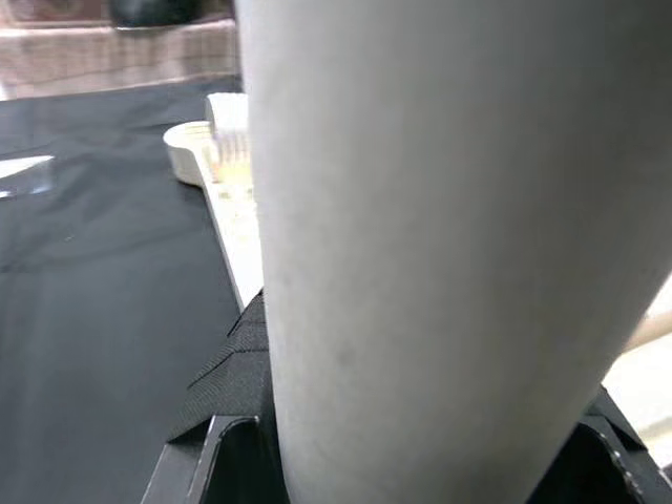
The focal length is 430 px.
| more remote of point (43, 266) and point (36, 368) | Point (43, 266) |
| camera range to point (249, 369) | 6.7 cm |
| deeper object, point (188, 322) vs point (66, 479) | Point (188, 322) |
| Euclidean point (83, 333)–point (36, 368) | 2.3 cm |
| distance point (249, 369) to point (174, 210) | 23.4 cm |
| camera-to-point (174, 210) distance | 27.9 cm |
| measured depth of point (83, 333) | 20.2 cm |
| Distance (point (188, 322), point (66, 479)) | 7.7 cm |
